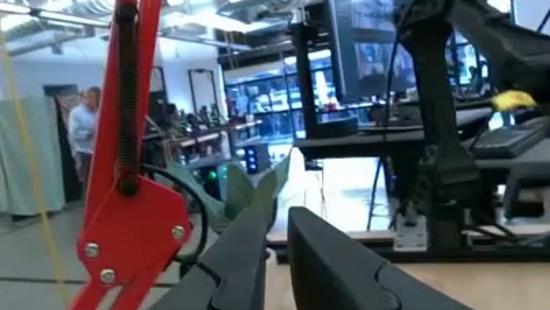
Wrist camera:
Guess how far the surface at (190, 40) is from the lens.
That's 5.4 meters.
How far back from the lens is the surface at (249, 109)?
Roughly 5.4 meters.
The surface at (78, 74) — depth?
About 5.6 meters.
